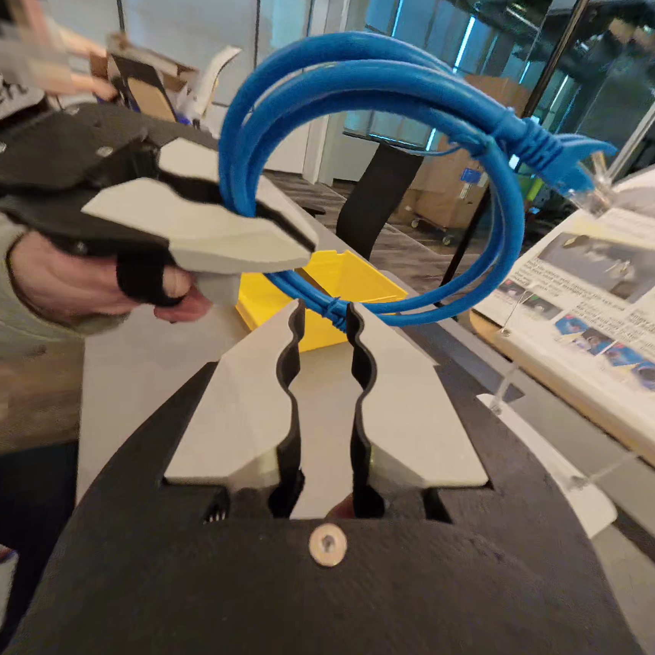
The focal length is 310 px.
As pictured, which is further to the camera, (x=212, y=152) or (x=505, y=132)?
(x=212, y=152)

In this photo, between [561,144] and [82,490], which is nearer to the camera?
[561,144]

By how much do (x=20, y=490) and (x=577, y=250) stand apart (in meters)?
0.709

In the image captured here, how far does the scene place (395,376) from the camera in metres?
0.090

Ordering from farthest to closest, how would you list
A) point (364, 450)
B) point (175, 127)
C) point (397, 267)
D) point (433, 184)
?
point (433, 184)
point (397, 267)
point (175, 127)
point (364, 450)

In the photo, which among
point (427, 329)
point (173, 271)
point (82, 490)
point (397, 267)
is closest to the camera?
point (173, 271)

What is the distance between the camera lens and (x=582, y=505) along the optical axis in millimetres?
409

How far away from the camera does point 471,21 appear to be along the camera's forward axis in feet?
15.989

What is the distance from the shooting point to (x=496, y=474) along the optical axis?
6.4cm

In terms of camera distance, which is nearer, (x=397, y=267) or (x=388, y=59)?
(x=388, y=59)

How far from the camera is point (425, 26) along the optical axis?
4878 millimetres

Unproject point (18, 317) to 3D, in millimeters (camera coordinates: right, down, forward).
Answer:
(-204, -6, 201)

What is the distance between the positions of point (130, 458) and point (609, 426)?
1.401 ft

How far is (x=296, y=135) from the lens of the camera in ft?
16.377

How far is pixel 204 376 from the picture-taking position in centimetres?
8.9

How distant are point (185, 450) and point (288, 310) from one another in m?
0.066

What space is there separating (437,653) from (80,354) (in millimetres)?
1668

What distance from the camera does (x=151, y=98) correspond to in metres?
1.187

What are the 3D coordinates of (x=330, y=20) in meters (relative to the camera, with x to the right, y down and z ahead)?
(0.027, -4.136, 4.259)

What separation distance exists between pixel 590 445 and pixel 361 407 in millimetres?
639

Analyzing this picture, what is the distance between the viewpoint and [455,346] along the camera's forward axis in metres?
0.686

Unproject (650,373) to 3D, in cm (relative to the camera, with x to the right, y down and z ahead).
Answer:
(33.5, 4.9, 32.0)

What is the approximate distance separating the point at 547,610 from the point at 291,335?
0.086 m
